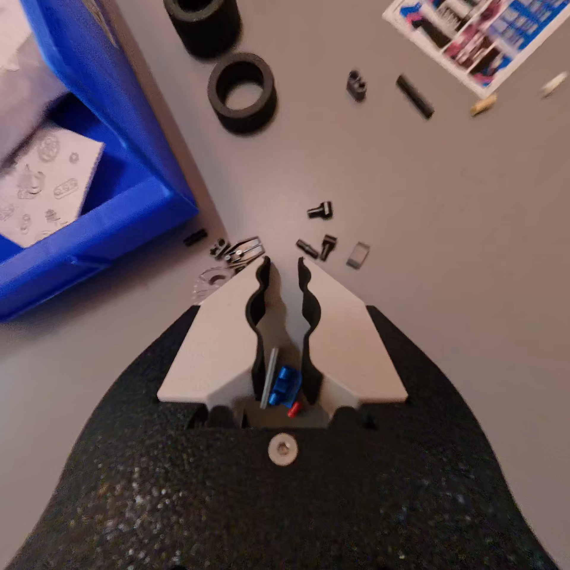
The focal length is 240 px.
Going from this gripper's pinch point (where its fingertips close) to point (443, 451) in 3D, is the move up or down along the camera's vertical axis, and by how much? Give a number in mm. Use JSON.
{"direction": "down", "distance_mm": 52}

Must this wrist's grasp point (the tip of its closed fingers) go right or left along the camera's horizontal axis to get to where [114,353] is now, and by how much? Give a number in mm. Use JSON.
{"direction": "left", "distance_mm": 121}

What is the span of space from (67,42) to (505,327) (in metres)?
0.23

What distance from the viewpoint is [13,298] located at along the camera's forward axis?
130 millimetres

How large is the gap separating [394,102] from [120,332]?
23.9 centimetres

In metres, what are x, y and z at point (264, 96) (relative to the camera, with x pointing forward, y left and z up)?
(0.146, 0.012, 0.115)

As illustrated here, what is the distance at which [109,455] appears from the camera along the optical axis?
0.05 metres

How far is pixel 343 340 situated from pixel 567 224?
0.17 meters

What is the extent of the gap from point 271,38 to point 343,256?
154mm

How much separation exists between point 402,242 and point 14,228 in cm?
26.0

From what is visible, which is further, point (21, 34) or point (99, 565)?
point (21, 34)

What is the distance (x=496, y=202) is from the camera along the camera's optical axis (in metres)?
0.14

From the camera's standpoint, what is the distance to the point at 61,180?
15.7 centimetres

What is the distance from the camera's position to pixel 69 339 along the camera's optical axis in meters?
0.17

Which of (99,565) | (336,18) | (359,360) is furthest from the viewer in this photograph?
(336,18)

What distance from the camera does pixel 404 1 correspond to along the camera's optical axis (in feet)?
0.50

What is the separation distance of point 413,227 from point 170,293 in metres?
0.17

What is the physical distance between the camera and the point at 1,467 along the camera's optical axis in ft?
0.57

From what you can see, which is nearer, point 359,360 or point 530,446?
point 359,360

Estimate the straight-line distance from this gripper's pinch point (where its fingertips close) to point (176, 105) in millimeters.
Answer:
136

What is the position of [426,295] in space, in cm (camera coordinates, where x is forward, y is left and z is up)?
(14.9, -8.8, -0.6)

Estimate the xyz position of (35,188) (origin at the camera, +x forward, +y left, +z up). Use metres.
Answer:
(0.160, 0.167, 0.064)

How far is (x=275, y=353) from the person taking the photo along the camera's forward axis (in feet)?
0.51

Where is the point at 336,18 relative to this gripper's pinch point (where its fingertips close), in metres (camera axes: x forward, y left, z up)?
(0.003, -0.034, 0.159)

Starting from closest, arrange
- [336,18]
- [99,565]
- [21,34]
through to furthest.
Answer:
[99,565]
[21,34]
[336,18]

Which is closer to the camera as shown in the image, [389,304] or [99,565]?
[99,565]

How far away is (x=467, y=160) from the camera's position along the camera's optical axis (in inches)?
5.78
